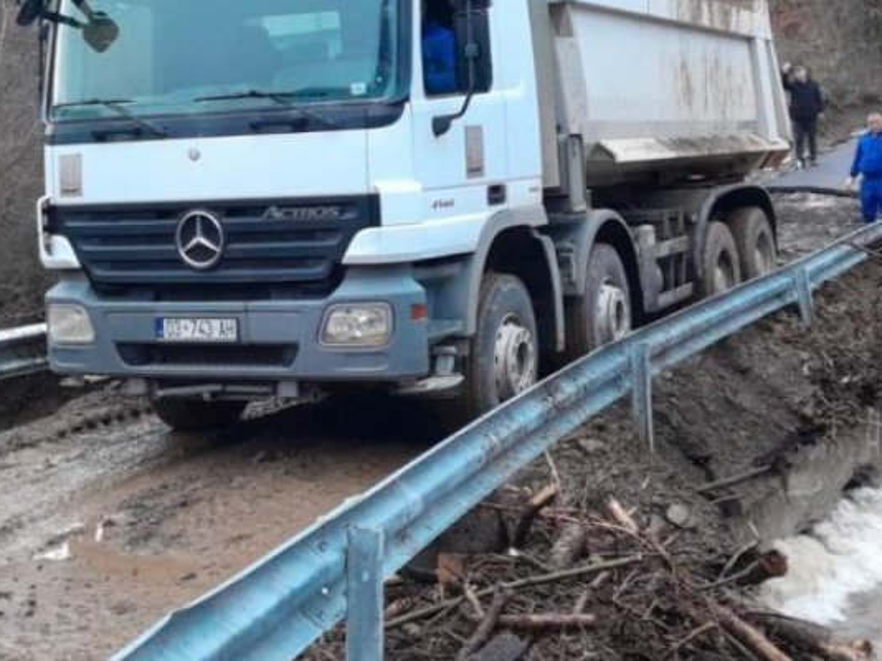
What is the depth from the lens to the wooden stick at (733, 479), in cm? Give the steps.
Edges: (699, 494), (777, 465)
True size across the line of sight ≈ 42.3 cm
Size in the image = sqrt((777 - 699)^2 + (494 - 465)^2) = 83 px
Focal length ≈ 1270 px
Distance = focal length * true size / size in the image = 1270 * 42.3 / 83 = 647.2 cm
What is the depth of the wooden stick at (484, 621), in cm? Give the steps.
Edges: (504, 590), (462, 658)
True size across the line of sight ≈ 25.4 cm
Size in the image = sqrt((504 - 462)^2 + (658 - 590)^2) = 80 px
Distance = focal length * true size / size in the image = 1270 * 25.4 / 80 = 403.2 cm
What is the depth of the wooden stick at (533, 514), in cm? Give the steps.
Edges: (557, 484), (512, 546)
True size across the line of sight ≈ 29.7 cm
Size in the image = sqrt((557 - 512)^2 + (546 - 484)^2) = 77 px
Distance = focal length * true size / size in the image = 1270 * 29.7 / 77 = 489.9 cm
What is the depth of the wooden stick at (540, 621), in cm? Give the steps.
Edges: (496, 623), (596, 620)
True size across the line of sight ≈ 32.2 cm
Size in the image = sqrt((596 - 496)^2 + (623 - 620)^2) = 100 px
Distance = focal length * true size / size in the image = 1270 * 32.2 / 100 = 408.9 cm
